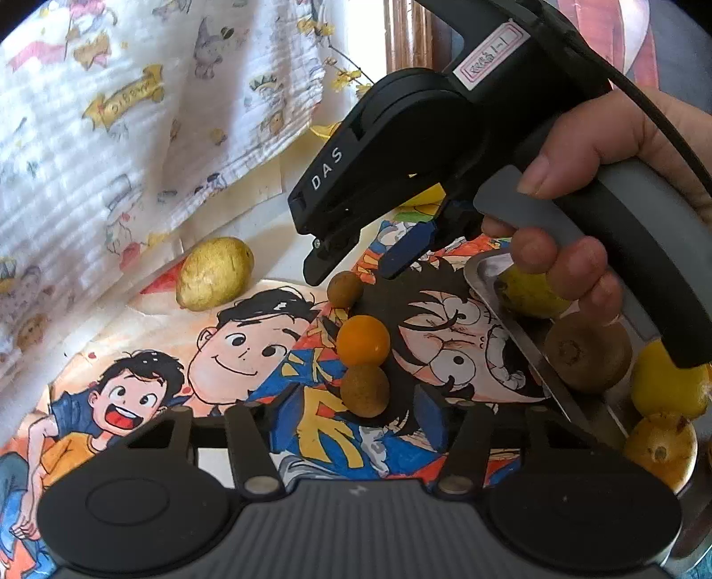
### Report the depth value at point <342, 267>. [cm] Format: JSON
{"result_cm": 30.2}

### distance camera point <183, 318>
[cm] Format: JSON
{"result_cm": 25.0}

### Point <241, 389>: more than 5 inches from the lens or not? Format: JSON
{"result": true}

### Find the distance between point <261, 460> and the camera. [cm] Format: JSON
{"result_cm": 6.8}

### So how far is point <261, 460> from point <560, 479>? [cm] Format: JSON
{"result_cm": 6.6}

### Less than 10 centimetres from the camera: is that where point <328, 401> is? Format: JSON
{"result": false}

